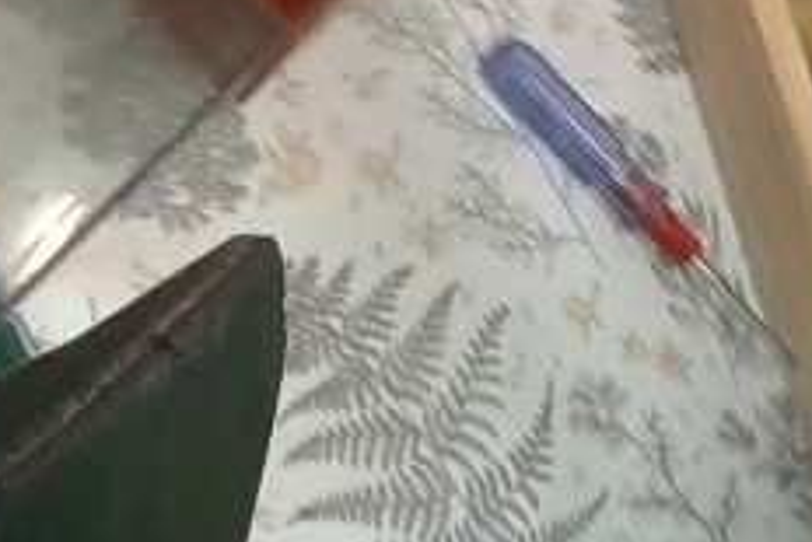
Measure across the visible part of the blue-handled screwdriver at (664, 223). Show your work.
True span ~ 15.1 cm
Edges: (491, 50), (776, 335)
Apparent span = sqrt((776 - 491)**2 + (335 - 50)**2) = 403 px
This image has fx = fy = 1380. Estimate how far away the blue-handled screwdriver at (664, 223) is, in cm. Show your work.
Distance = focal length * true span / apparent span = 1380 * 15.1 / 403 = 51.7 cm
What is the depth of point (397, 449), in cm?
44.5
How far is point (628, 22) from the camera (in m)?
0.529
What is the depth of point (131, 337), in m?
0.109
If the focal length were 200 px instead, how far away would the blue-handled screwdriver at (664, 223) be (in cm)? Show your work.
Distance = focal length * true span / apparent span = 200 * 15.1 / 403 = 7.5 cm
